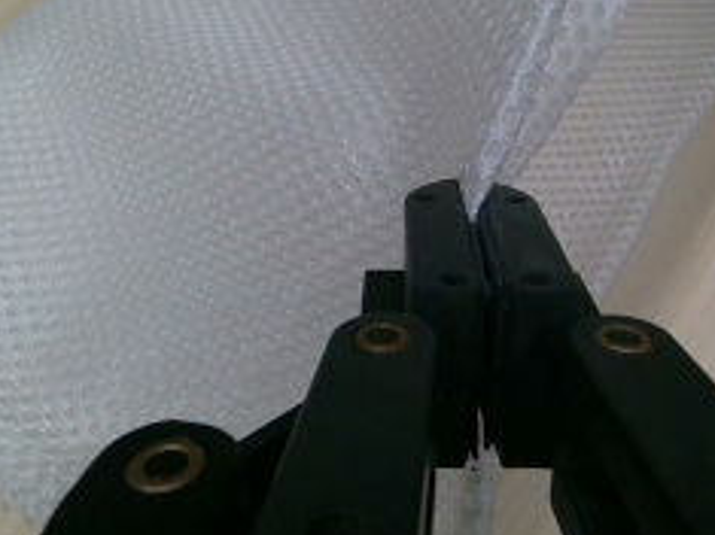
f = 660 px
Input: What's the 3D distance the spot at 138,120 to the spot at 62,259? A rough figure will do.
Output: roughly 4 centimeters
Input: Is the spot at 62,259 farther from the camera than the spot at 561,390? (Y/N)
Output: Y
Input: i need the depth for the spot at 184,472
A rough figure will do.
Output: Looks like 6 centimeters.
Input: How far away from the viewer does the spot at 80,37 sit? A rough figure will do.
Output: I'd estimate 21 centimeters.
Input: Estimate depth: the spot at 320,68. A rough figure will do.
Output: The spot at 320,68 sits about 18 centimeters away.
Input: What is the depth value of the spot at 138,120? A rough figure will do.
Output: Looks like 19 centimeters.
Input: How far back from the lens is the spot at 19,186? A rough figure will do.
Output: 19 centimeters.
